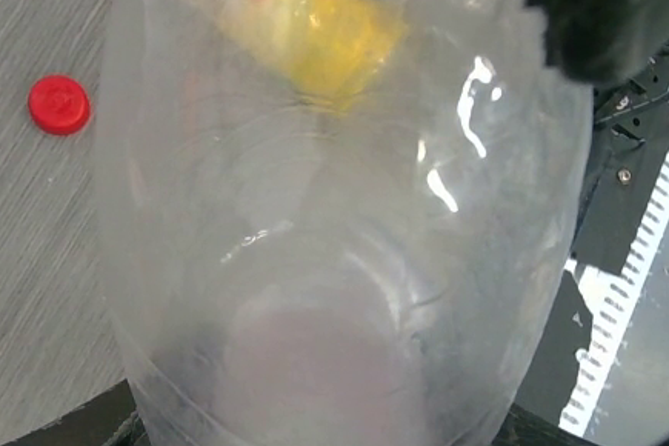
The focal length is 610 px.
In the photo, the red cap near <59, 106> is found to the left of the gripper.
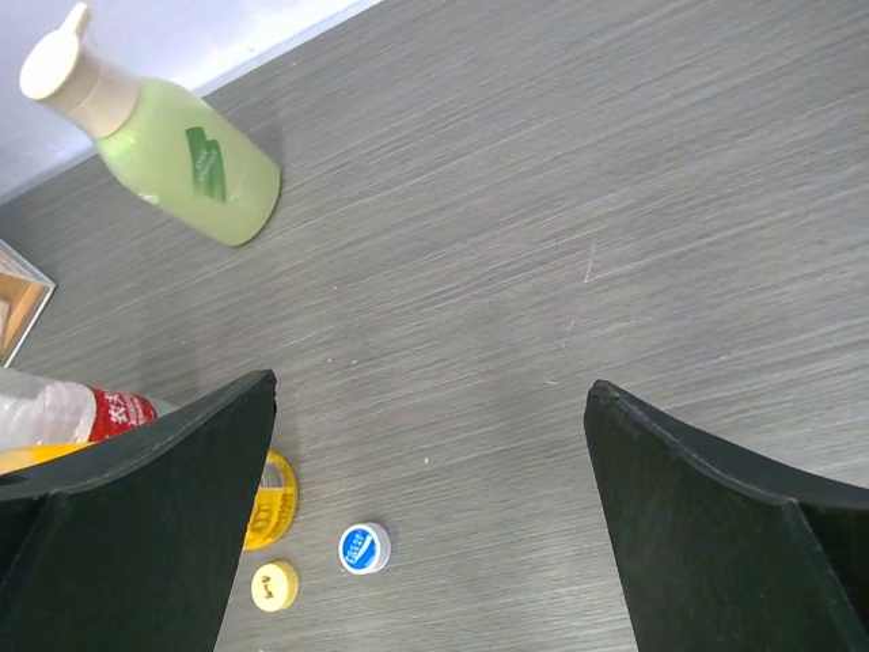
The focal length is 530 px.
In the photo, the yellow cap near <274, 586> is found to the left of the gripper.
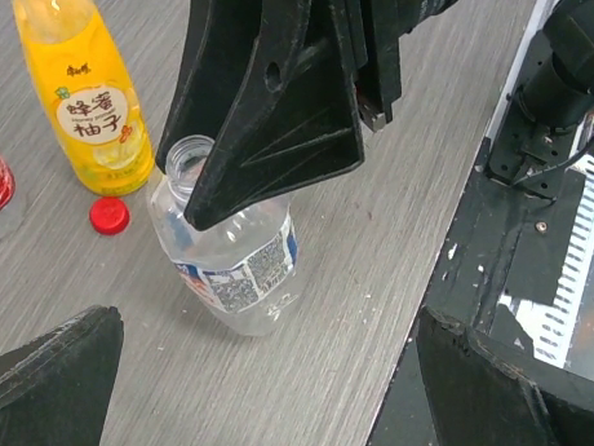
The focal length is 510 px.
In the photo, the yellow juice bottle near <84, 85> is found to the left of the gripper.
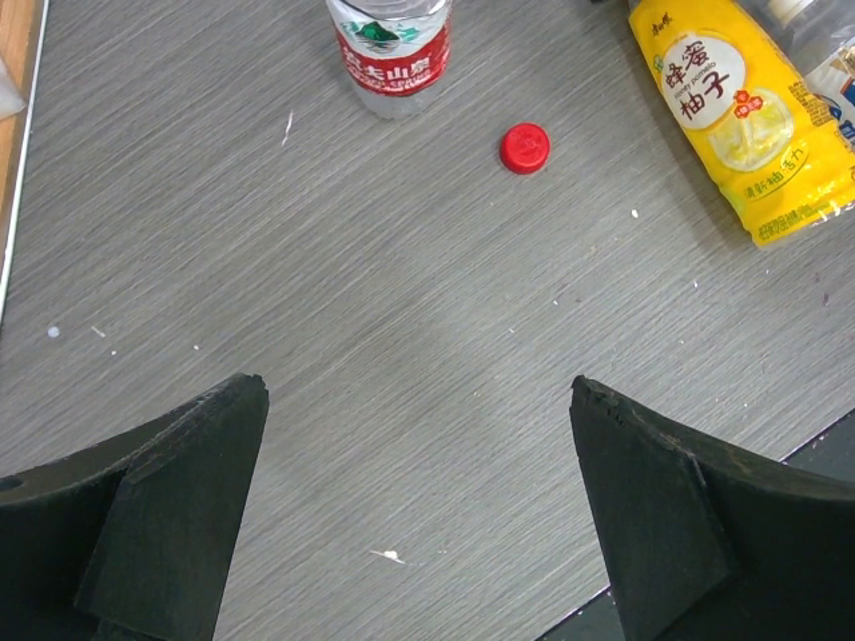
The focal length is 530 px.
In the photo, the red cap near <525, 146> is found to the right of the gripper.
